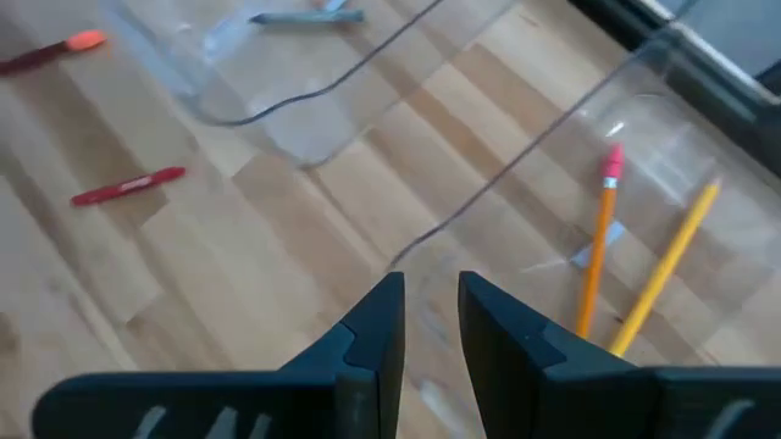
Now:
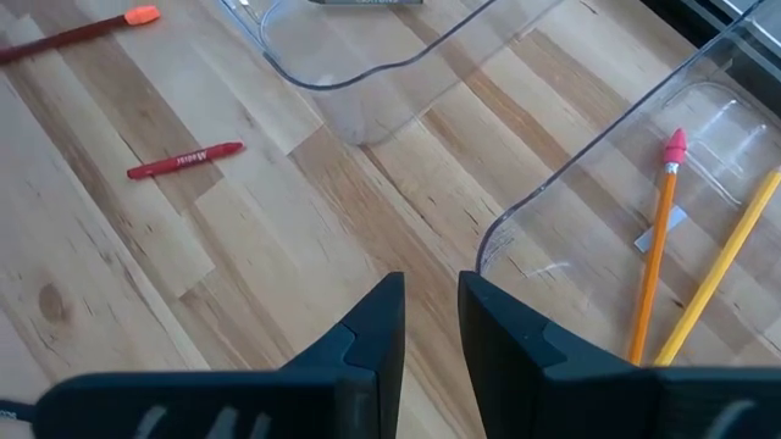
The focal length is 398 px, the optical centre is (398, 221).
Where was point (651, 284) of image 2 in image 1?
[590, 300]
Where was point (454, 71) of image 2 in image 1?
[394, 88]
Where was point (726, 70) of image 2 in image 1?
[663, 80]
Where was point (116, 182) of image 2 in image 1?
[63, 209]
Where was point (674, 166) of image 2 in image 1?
[613, 180]
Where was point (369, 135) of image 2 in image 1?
[310, 156]
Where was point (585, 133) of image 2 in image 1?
[524, 148]
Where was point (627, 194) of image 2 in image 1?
[565, 207]
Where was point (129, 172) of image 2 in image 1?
[74, 199]
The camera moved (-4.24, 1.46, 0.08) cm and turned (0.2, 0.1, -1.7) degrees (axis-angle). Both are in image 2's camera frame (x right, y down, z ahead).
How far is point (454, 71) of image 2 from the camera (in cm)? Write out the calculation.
Same point in image 1: (394, 88)
Lens distortion: small
Corrected for the turn = (394, 88) rotated by (-0.2, -0.1, 1.7) degrees = (397, 89)
Disparity in x = 397 - 454 = -57 px
Pixels from centre = 397 - 398 = -1 px
Depth = (focal length × move right - pixels from centre × move ahead) / disparity = (398 × (-4.24) - (-1) × 0.08) / (-57) = (-1687.52 - (-0.08)) / (-57) = -1687.44 / (-57) = 29.6 cm
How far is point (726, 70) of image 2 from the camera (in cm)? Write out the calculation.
Same point in image 1: (663, 80)
Lens distortion: small
Corrected for the turn = (663, 80) rotated by (-0.2, -0.1, 1.7) degrees = (666, 90)
Disparity in x = 666 - 726 = -60 px
Pixels from centre = 666 - 398 = 268 px
Depth = (focal length × move right - pixels from centre × move ahead) / disparity = (398 × (-4.24) - 268 × 0.08) / (-60) = (-1687.52 - 21.44) / (-60) = -1708.96 / (-60) = 28.5 cm
